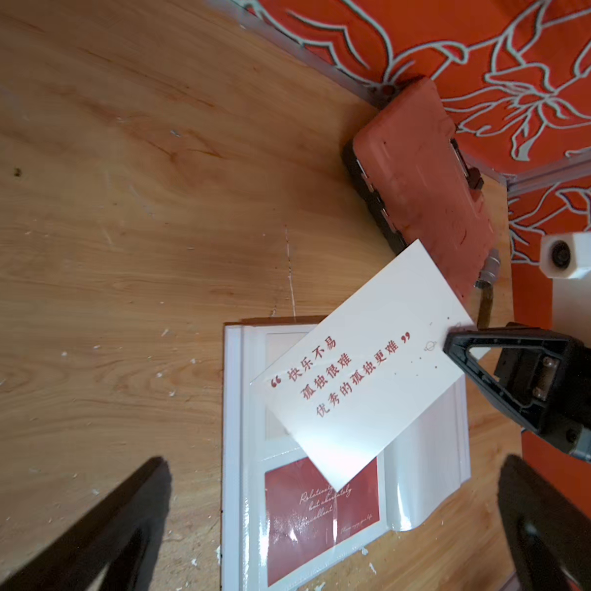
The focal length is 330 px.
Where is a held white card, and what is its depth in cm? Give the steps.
Position in the image: (367, 358)
Endpoints: (292, 438), (459, 294)
Size in pixels = sqrt((459 - 292)^2 + (438 - 294)^2) = 221 px
Physical size: about 15.0 cm
Distance from the camera = focal length * physical size / size in pixels = 330 * 15.0 / 221 = 22.4 cm
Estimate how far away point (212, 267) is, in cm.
29.9
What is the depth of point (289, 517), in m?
0.320
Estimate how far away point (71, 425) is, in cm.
22.6
